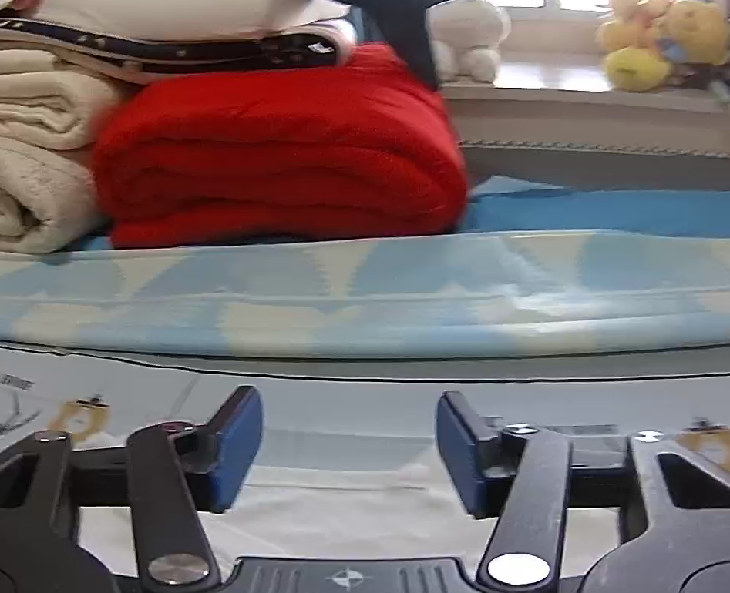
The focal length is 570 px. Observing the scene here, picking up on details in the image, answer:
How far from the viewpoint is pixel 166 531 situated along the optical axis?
0.216ft

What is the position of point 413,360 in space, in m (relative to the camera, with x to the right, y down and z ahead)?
(0.051, 0.068, 0.608)

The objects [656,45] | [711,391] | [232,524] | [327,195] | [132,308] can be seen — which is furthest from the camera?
[656,45]

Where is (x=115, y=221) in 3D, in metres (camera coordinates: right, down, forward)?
(-0.412, -0.121, 0.887)

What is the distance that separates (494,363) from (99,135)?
2.329 feet

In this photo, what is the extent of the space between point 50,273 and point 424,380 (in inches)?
24.50

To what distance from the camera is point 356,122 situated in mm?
746

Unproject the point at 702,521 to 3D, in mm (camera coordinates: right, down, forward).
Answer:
(44, 30, 62)

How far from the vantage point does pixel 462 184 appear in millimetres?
812

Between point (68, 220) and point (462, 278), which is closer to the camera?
point (462, 278)

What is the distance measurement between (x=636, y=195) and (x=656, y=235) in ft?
0.655

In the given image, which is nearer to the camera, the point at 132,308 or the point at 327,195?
the point at 132,308

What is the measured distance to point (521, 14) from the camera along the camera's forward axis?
1781mm

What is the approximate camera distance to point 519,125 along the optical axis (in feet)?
3.945

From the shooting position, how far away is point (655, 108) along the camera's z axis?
1.128 m

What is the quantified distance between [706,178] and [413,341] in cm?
81.4

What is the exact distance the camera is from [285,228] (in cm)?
84.8

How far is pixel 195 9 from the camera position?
79.4 centimetres

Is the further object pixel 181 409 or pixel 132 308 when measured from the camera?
pixel 132 308

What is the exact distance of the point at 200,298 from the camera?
28.63 inches

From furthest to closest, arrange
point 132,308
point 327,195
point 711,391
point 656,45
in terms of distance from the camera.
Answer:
point 656,45 → point 327,195 → point 132,308 → point 711,391

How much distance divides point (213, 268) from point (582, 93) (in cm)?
87.1

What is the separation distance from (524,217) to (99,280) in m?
0.657
